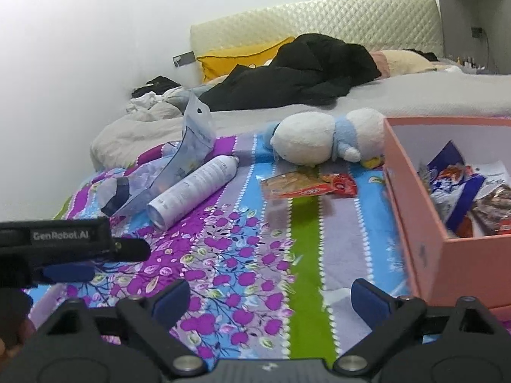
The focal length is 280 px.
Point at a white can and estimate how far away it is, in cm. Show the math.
Location: (194, 189)
Opposite edges: (185, 177), (203, 201)
Size in the image = √((203 - 185)² + (201 - 177)²) = 30 px
Actual size ≈ 5.6 cm
Depth = focal length · actual size / size in the image = 280 · 5.6 / 30 = 52.3 cm
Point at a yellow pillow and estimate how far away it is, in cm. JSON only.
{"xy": [244, 57], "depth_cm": 161.1}
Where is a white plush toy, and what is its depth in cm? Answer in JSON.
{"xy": [319, 140], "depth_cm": 49.1}
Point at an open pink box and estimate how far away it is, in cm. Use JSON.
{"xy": [493, 272], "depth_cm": 16.9}
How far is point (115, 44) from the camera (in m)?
1.45
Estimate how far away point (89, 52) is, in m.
1.21
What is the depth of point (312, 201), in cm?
45.7
